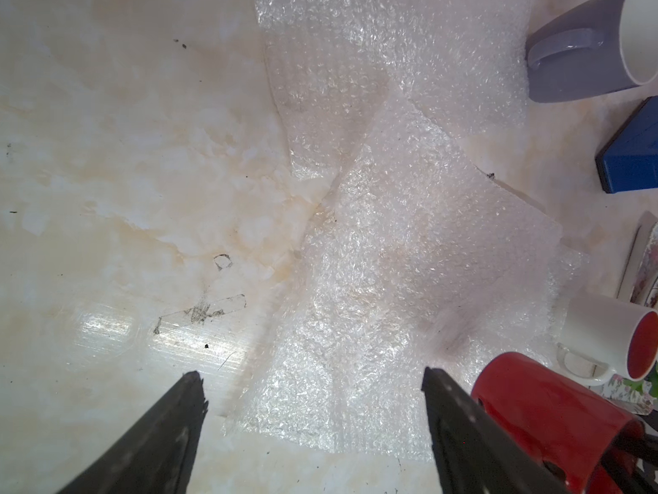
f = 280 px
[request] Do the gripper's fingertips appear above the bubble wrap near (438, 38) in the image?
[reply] No.
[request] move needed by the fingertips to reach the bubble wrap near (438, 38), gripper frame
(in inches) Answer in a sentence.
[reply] Move 4.8 inches right, 4.7 inches up and 10.0 inches forward.
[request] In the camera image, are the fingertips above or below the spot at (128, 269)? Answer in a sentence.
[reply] In the camera image, the fingertips are below the spot at (128, 269).
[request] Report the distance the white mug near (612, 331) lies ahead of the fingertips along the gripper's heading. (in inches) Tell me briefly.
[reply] Approximately 7.5 inches.
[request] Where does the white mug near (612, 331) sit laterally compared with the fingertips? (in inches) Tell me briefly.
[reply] Probably 14.3 inches right.
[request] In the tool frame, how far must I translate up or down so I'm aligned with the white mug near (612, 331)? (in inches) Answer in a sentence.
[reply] The up/down move of the end effector in its own frame that lines it up with the white mug near (612, 331) is 6.4 inches down.
